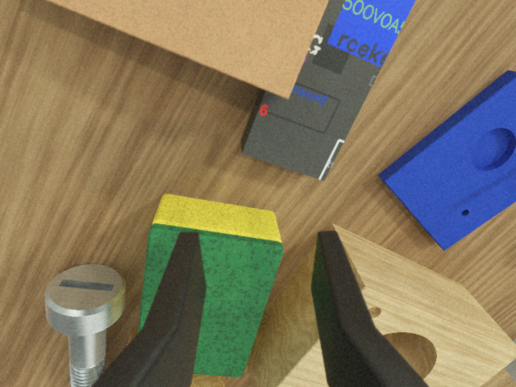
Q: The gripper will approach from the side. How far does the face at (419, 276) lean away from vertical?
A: 0 degrees
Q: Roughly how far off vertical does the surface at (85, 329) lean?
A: 73 degrees
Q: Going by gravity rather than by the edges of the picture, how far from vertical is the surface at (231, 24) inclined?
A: 80 degrees
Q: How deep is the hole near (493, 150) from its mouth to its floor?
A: 0.5 cm
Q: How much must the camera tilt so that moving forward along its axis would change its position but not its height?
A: 62 degrees
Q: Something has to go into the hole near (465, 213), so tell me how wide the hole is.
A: 0.4 cm
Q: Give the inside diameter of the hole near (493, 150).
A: 2.3 cm
